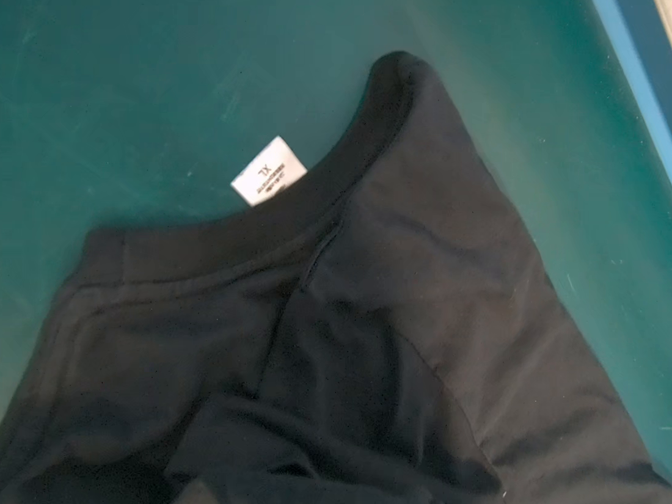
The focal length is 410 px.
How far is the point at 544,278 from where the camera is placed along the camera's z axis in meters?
0.24

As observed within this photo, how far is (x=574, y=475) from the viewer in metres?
0.26

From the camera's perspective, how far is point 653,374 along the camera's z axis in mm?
303

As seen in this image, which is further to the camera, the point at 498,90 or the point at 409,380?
the point at 498,90

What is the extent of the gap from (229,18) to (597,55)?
9.71 inches

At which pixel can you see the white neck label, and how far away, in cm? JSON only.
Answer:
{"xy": [267, 170], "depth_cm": 19.7}

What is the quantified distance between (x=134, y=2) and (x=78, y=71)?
0.03m

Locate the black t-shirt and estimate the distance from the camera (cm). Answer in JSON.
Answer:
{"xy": [335, 396], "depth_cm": 20.1}

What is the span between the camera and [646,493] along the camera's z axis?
0.28 m

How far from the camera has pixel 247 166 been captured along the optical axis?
19.4cm

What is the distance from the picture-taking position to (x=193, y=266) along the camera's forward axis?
0.603 ft

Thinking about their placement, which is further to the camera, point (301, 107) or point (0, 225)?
point (301, 107)

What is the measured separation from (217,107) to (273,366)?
0.11m

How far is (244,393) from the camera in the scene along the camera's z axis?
190 mm

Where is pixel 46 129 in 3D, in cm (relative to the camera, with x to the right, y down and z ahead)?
(-10.2, -4.1, 17.2)

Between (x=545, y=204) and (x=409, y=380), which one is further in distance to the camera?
(x=545, y=204)

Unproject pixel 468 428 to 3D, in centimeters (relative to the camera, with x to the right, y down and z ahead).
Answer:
(7.9, 9.8, 22.8)

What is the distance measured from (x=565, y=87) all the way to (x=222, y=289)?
248 millimetres

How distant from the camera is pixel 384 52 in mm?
215
